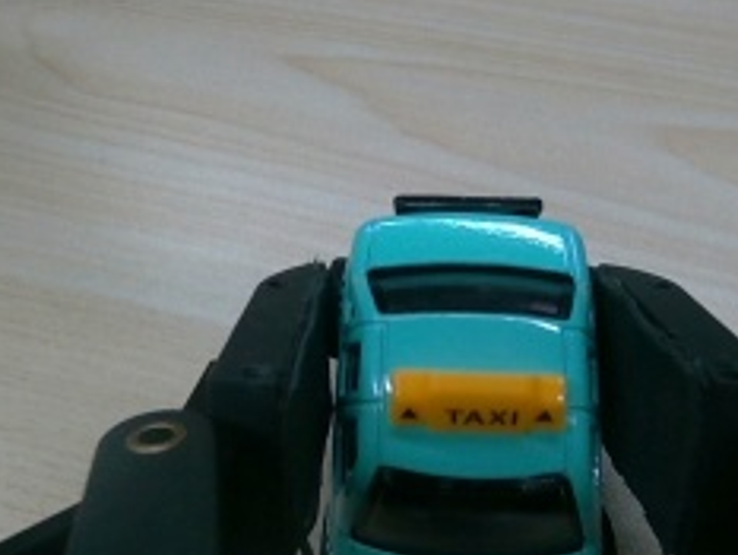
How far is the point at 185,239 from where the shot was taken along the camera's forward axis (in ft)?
0.471

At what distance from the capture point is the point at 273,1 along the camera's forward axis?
0.585ft

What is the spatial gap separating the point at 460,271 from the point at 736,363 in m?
0.033

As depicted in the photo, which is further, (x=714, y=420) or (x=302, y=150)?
(x=302, y=150)

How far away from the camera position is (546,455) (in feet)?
0.238

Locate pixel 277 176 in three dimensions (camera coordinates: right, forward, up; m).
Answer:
(-0.020, 0.150, 0.022)

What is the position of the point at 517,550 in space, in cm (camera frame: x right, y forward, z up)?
(1.6, 7.1, -2.8)

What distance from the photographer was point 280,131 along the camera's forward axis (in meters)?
0.157

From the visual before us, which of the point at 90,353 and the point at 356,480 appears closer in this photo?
the point at 356,480

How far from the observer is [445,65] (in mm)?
164

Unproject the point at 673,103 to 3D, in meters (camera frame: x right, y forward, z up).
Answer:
(0.070, 0.154, 0.040)

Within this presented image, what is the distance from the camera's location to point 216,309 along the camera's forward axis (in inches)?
5.32

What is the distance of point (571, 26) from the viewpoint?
16.8 cm

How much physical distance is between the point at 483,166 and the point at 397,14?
5.2 centimetres

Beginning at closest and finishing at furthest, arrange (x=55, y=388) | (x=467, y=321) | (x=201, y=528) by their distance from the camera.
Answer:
(x=201, y=528) < (x=467, y=321) < (x=55, y=388)

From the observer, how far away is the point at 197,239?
14.3 cm

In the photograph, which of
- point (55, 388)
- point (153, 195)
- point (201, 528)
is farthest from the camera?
point (153, 195)

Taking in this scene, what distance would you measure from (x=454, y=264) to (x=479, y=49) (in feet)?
0.319

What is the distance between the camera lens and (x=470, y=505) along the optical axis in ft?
0.237

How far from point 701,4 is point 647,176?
0.193 feet

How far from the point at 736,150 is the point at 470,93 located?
60mm

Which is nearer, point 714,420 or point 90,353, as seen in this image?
point 714,420

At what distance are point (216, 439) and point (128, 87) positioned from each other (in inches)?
4.79
